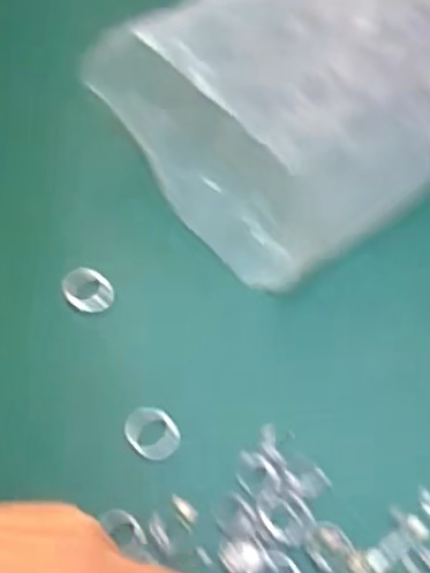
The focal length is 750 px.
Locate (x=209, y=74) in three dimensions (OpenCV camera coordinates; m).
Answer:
(-0.003, -0.096, 0.374)

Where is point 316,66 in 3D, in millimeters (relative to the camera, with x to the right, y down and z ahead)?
(51, -109, 410)

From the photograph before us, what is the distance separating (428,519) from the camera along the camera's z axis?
13.58 inches

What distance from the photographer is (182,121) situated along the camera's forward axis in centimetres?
44.6

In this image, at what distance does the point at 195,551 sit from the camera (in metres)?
0.332

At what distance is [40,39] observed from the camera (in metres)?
0.566

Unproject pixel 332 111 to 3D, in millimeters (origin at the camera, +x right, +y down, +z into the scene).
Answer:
(60, -87, 412)

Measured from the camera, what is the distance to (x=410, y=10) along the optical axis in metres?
0.466

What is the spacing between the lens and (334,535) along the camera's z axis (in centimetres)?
33.6

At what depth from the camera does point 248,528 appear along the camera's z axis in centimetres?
33.5

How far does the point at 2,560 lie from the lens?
10.09 inches

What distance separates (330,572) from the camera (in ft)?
1.076
